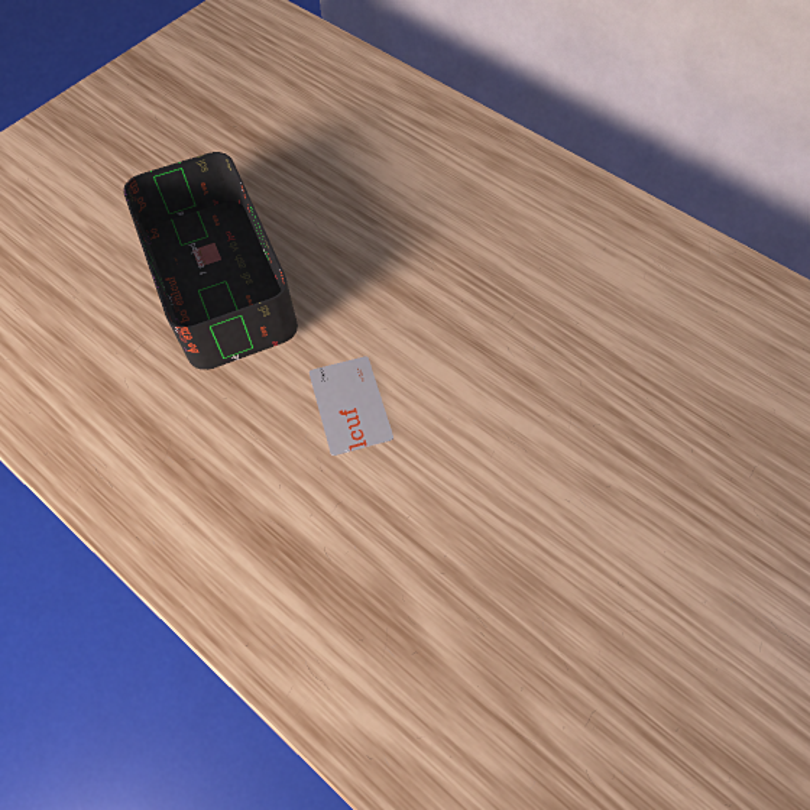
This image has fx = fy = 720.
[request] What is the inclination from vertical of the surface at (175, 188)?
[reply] 0°
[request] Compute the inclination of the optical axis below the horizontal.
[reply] 62°
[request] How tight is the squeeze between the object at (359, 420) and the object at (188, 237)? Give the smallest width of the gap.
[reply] 4 centimetres
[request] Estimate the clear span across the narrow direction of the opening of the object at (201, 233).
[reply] 10 centimetres
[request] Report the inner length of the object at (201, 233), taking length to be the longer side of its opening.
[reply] 18 centimetres
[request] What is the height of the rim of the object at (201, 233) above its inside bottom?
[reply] 6 centimetres
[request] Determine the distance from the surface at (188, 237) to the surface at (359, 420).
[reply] 27 centimetres
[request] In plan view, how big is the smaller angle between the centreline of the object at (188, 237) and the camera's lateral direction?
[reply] 66°
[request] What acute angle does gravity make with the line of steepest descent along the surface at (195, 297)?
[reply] 90°
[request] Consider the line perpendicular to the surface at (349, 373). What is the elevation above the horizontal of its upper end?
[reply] 90°
